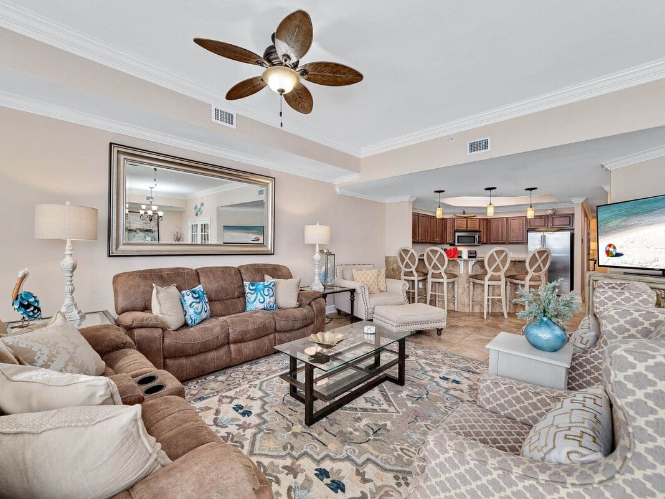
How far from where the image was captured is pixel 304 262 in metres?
4.68

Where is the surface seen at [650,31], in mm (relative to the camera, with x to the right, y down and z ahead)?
(2259, -1548, 2152)

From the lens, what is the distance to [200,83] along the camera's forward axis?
9.26 feet

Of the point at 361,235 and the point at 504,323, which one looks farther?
the point at 361,235

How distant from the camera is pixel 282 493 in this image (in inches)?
57.5

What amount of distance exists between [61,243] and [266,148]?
88.5 inches

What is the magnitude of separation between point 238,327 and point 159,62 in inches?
98.0

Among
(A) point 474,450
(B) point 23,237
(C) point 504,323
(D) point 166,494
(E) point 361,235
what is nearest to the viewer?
(D) point 166,494

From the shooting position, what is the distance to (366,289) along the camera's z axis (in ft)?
14.4

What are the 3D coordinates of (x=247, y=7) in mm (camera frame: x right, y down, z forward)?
(-563, -1595, 1924)

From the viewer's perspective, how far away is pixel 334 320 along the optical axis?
4.80 metres

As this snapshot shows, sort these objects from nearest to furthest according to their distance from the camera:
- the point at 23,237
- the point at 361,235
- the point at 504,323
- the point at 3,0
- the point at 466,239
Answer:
the point at 3,0, the point at 23,237, the point at 504,323, the point at 361,235, the point at 466,239

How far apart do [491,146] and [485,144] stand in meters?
0.08

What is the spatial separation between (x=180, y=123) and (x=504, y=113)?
11.2 feet

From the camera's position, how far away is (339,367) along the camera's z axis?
2.04 meters

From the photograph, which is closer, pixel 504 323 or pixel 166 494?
pixel 166 494

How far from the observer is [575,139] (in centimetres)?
292

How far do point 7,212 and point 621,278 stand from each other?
5.83m

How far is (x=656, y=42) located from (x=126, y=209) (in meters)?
4.73

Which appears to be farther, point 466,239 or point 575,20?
point 466,239

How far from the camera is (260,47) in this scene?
233 centimetres

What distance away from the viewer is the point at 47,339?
1410 millimetres

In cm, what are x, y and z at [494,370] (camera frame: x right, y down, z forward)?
(113, 85, 209)
